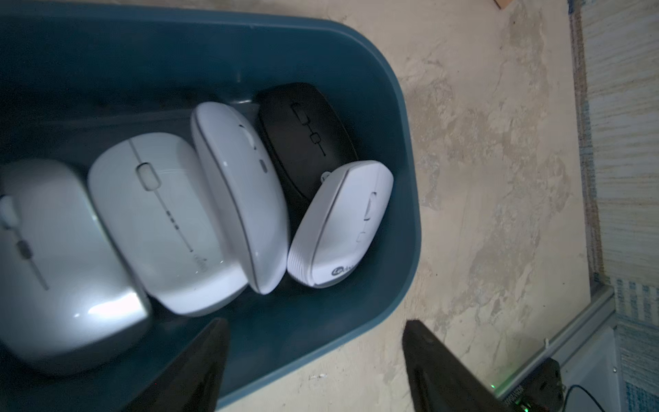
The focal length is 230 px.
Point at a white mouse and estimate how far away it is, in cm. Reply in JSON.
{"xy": [152, 199], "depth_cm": 12.3}
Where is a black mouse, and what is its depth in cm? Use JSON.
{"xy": [305, 138], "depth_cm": 15.6}
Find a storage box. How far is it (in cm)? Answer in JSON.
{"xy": [108, 73], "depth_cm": 11.1}
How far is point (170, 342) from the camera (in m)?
0.144
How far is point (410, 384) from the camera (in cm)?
9.1
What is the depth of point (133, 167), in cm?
12.3
